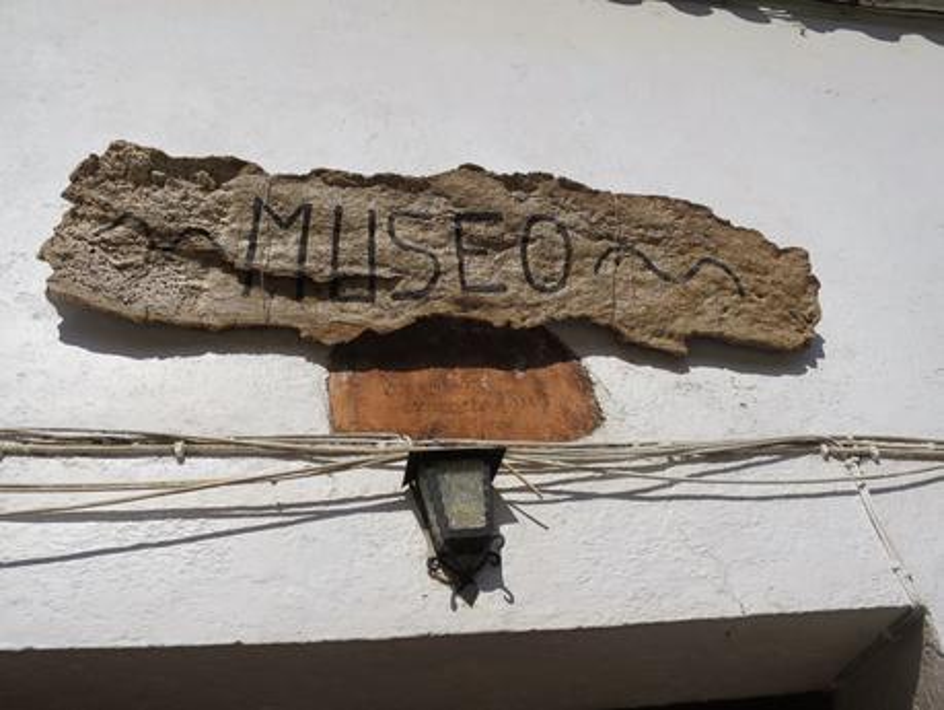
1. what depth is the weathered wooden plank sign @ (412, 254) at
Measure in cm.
about 361.2 cm
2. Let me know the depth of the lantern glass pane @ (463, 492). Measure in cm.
about 317.5 cm
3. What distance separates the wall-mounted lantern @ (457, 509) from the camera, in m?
about 3.142 m
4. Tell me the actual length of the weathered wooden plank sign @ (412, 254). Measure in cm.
about 192.7 cm
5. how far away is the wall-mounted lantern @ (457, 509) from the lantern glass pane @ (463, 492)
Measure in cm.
about 4.9 cm
